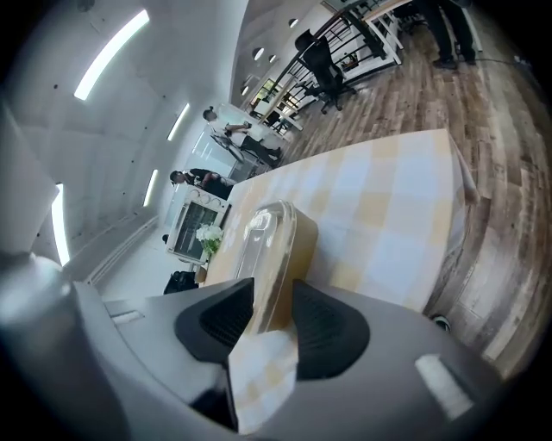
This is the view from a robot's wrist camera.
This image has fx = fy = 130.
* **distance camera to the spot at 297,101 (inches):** 110.3
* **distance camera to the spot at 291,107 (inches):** 107.1
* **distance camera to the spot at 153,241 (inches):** 145.4
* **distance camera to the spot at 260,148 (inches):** 96.1
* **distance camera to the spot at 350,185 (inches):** 5.3
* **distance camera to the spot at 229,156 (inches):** 174.9
